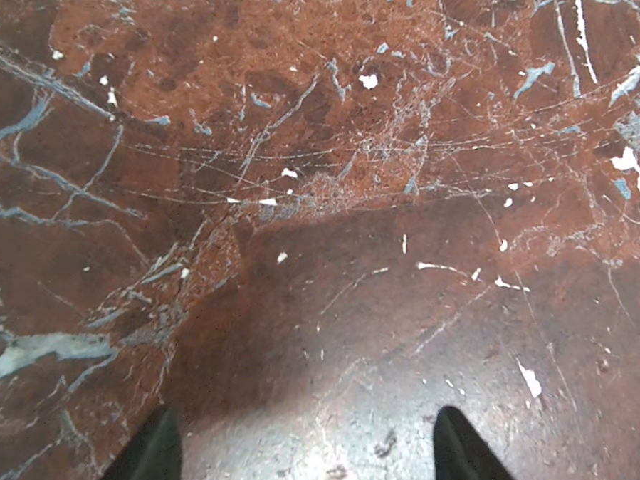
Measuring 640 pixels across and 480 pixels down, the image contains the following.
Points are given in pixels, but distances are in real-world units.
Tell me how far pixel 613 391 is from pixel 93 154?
19.6cm

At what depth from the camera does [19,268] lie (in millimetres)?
141

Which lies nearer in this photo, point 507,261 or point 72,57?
point 72,57

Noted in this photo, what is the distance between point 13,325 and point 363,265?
0.11m

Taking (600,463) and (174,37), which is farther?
(600,463)

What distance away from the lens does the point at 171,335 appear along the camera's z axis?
0.15 meters

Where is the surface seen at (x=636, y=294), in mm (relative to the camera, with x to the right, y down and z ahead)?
(119, 18, 190)

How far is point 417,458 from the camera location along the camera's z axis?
170 mm

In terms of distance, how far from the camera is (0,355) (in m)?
0.14

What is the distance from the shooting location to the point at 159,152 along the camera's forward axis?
14.9cm

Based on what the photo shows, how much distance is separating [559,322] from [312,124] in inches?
4.39

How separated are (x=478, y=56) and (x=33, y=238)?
161 millimetres

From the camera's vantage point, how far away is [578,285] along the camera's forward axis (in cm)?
18.4

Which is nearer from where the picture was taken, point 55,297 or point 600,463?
point 55,297

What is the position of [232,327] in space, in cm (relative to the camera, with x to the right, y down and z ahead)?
(-2.8, 2.5, 15.6)

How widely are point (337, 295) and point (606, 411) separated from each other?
0.354 ft

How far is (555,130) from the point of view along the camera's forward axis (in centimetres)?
18.1

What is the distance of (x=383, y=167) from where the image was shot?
0.545 ft

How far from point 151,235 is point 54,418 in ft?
0.18

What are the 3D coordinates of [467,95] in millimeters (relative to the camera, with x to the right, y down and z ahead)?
(54, -50, 173)

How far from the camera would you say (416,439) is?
0.17 meters
